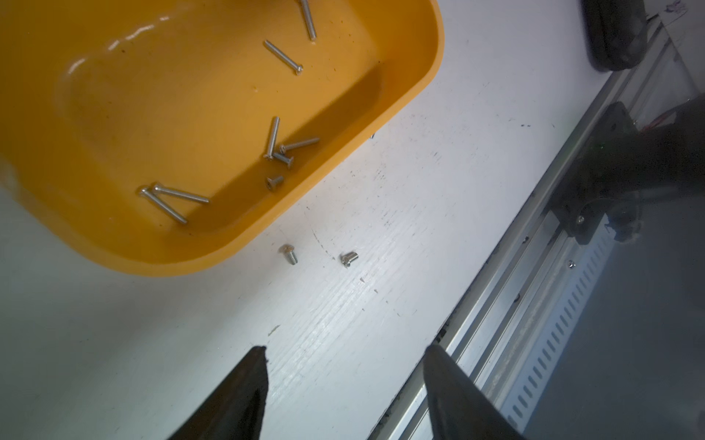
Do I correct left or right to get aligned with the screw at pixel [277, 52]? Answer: The answer is left.
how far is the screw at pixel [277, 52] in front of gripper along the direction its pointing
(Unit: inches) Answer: 6.5 inches along the approach axis.
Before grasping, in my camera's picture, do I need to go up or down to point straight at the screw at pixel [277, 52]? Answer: It's up.
